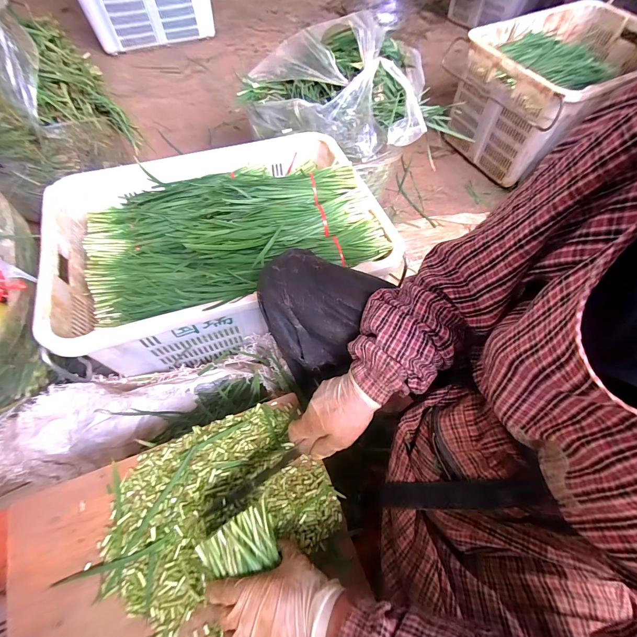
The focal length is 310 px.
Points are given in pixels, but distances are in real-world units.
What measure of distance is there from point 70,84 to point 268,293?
0.769m

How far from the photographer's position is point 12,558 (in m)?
0.397

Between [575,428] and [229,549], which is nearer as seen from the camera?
[575,428]

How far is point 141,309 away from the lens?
1.918 feet

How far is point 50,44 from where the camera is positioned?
70.8 cm

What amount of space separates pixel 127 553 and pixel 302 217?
0.582 m

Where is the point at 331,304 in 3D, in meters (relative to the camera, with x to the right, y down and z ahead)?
(0.018, -0.019, 0.422)

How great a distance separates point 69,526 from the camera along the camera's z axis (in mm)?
422

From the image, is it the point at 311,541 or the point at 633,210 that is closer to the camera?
the point at 633,210

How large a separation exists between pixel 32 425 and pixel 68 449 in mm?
86

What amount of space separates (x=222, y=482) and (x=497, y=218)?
46.7cm

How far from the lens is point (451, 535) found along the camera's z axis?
36.9cm

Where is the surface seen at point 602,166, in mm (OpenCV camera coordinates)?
(175, -93, 192)

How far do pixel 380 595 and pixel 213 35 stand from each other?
2.100 m

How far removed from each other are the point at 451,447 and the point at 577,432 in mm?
165

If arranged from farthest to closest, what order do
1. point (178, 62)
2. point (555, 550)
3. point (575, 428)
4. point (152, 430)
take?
point (178, 62) → point (152, 430) → point (555, 550) → point (575, 428)

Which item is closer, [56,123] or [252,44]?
[56,123]

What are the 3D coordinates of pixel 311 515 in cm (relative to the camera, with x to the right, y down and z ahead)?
(-1.0, 28.2, 44.8)

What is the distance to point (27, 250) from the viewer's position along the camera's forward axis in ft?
1.961

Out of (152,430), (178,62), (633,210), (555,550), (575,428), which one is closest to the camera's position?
(633,210)

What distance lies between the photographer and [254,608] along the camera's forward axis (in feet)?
1.049

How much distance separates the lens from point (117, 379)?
603 mm

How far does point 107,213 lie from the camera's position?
0.684 metres
